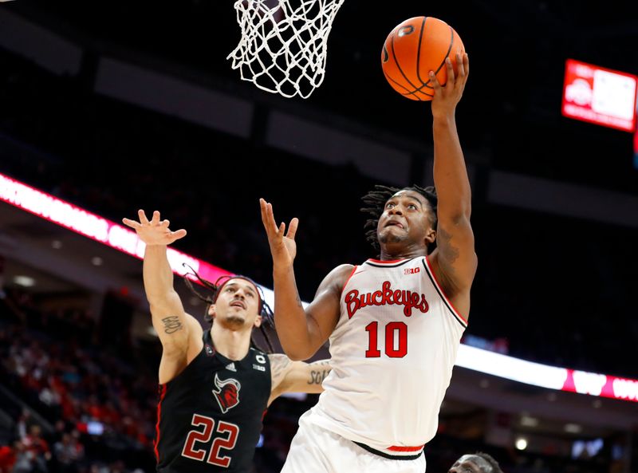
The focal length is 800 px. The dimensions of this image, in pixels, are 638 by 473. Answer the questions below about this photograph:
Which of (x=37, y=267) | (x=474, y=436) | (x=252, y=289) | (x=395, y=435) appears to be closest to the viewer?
(x=395, y=435)

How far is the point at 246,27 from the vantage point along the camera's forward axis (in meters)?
4.58

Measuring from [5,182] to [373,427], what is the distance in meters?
10.3

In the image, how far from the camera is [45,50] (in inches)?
679

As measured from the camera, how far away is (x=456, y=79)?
284 cm

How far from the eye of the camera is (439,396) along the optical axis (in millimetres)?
3066

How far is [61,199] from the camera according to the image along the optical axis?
40.8ft

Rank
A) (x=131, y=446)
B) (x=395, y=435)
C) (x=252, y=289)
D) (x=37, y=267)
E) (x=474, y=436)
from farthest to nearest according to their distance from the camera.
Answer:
(x=474, y=436), (x=37, y=267), (x=131, y=446), (x=252, y=289), (x=395, y=435)

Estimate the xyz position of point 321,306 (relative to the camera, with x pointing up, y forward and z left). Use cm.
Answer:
(-29, 325, -1)

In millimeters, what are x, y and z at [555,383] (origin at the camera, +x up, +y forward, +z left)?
(-3037, 16531, -4894)

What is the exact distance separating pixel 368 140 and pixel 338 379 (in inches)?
724

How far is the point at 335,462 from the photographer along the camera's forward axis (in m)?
2.97

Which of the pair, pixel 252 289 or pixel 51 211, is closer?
pixel 252 289

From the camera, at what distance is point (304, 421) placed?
3150mm

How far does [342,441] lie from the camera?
303 centimetres

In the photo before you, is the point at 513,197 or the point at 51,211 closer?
the point at 51,211

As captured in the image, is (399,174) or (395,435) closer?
(395,435)

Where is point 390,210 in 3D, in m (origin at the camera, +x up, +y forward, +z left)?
(0.11, 3.30, -0.29)

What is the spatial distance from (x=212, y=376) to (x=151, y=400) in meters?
9.94

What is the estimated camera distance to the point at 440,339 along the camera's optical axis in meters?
3.04

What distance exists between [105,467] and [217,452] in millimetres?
6712

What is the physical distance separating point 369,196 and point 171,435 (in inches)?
63.4

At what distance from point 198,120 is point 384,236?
16111 mm
